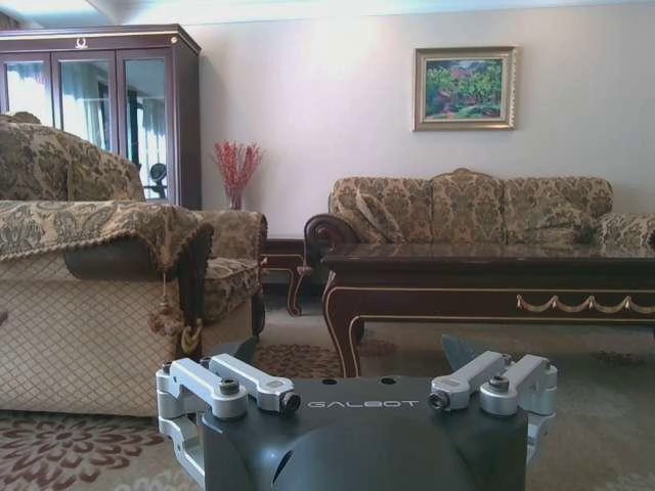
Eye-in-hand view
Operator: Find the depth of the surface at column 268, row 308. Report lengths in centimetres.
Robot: 284.9 cm
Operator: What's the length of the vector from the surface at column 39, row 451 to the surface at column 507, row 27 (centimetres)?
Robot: 380.3 cm
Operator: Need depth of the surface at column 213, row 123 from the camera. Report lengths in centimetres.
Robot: 340.4 cm
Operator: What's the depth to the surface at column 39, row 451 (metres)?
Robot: 1.068 m
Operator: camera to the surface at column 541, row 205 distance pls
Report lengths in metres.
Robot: 2.816 m
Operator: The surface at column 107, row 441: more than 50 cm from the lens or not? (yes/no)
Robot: Yes
